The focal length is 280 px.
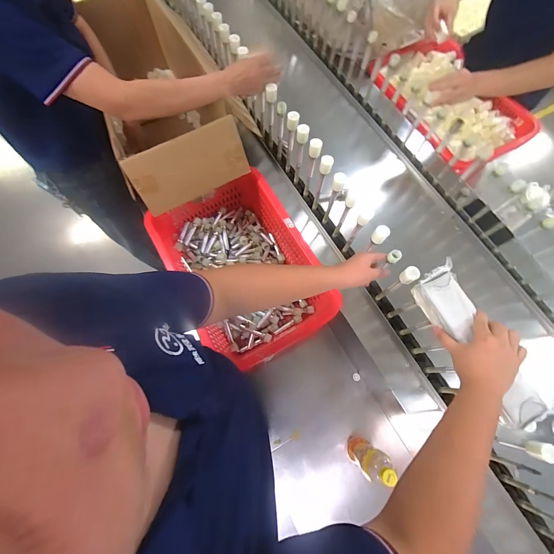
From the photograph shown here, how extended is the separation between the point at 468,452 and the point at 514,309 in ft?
1.755

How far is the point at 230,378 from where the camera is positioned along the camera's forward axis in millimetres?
423

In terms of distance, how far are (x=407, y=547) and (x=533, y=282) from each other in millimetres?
681

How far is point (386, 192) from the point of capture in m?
0.840

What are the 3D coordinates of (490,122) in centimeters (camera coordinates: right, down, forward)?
(70.1, -50.7, 93.7)

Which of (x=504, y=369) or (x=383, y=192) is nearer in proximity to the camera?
(x=504, y=369)

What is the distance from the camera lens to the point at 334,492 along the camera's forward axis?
2.305ft

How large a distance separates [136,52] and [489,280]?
1.246 metres

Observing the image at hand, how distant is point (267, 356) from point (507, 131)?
3.366ft

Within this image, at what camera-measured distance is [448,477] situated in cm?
35.6

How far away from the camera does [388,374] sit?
2.432ft

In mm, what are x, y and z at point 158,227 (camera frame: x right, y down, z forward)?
(-335, -141, 804)

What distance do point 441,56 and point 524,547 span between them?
4.592 feet

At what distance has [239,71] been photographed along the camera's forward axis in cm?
64.4

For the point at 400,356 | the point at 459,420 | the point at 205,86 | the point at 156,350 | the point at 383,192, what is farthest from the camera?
the point at 383,192

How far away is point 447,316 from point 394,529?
1.019 feet

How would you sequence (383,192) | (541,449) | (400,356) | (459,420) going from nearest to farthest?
(459,420) → (541,449) → (400,356) → (383,192)

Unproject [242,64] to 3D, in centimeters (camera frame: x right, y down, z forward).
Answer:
(-7.8, -47.7, 64.0)

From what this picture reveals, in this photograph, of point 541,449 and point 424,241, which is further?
point 424,241

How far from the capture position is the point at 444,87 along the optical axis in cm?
68.1

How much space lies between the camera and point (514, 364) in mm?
428

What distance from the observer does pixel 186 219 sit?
2.801ft

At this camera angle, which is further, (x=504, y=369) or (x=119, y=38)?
(x=119, y=38)
